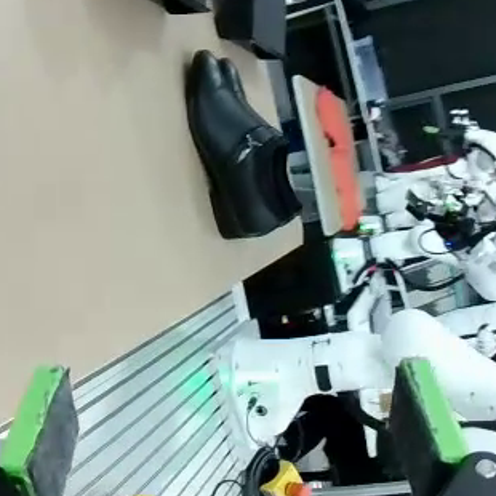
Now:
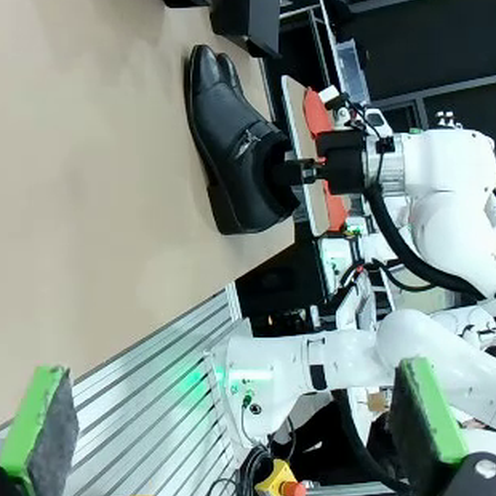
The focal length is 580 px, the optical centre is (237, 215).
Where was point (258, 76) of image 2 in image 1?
[265, 78]
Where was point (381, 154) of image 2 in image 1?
moved
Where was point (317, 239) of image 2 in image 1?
[329, 238]
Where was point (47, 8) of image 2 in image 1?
[41, 22]
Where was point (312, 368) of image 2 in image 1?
[317, 370]
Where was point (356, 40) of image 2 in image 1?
[372, 37]
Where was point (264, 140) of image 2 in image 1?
[266, 144]
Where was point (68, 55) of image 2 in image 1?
[63, 67]
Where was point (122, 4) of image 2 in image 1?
[120, 13]
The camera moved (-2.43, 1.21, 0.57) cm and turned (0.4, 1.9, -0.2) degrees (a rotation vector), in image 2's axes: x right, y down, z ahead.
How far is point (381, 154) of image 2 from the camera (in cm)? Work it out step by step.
In image 1: it moved, so can't triangulate
Depth ≈ 75.0 cm
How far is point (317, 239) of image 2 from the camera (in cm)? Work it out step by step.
In image 1: (329, 238)
Lens distortion: small
With the camera's turn undone = (329, 238) rotated by (-0.4, -1.9, 0.2) degrees = (309, 242)
Shift in x = 309 - 317 = -8 px, too small to triangulate
Depth ≈ 218.8 cm
